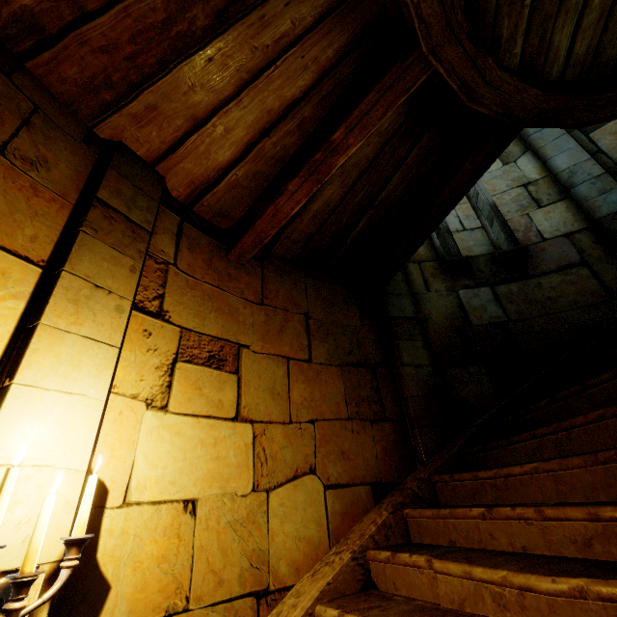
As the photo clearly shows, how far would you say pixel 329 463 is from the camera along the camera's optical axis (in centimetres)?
304

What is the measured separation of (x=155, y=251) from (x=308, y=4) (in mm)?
2198

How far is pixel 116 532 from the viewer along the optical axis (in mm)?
1800

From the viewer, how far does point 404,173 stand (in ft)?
10.7

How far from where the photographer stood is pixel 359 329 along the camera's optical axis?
4.15m

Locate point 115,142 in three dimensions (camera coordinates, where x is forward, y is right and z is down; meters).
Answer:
(2.75, -1.72, -1.48)

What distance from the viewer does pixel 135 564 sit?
182 centimetres

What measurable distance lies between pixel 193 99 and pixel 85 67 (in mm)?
756

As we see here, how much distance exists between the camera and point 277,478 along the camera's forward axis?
8.87ft

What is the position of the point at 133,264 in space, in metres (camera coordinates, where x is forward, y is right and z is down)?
(2.41, -1.37, -0.34)

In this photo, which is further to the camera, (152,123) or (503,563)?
(152,123)

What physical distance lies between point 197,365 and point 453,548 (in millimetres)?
2337

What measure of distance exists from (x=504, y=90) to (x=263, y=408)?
127 inches

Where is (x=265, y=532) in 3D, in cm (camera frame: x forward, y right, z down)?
(244, -34, 178)

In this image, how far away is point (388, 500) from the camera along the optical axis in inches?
111

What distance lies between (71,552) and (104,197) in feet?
7.45

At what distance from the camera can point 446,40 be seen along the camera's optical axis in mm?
1956

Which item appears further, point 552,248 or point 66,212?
point 552,248

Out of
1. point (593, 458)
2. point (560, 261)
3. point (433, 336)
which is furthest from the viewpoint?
point (560, 261)

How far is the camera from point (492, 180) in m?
5.81

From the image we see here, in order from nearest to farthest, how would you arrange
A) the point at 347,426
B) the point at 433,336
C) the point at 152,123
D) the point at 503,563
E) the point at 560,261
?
the point at 503,563 → the point at 152,123 → the point at 347,426 → the point at 433,336 → the point at 560,261

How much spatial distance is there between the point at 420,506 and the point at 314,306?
94.5 inches
